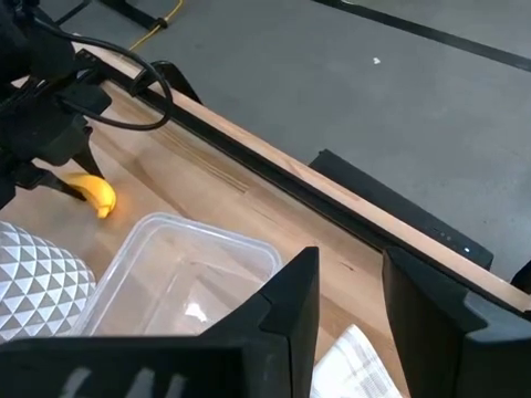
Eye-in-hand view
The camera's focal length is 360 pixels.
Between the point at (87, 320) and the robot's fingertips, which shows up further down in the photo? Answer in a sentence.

The point at (87, 320) is further down in the photo.

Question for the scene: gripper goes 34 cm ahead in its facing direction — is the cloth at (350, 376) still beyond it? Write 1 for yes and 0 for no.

0

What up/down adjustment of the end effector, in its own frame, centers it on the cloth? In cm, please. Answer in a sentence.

In gripper coordinates, the vertical delta from the gripper's pointing axis to the cloth is 19.4 cm down.

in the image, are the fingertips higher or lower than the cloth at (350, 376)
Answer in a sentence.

In the image, the fingertips appear higher than the cloth at (350, 376).

